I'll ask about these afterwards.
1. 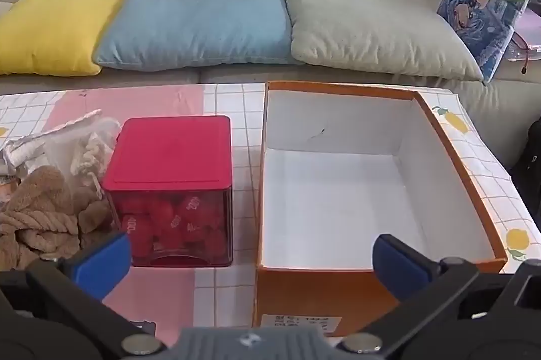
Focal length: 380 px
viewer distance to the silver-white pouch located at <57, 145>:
15.8 in
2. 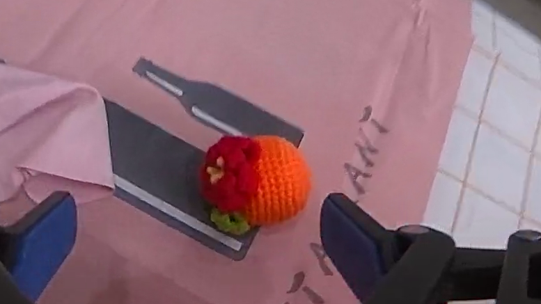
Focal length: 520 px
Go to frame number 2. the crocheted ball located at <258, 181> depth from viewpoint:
8.7 in
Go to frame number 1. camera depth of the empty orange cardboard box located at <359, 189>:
19.4 in
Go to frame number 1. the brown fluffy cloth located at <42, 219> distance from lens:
12.3 in
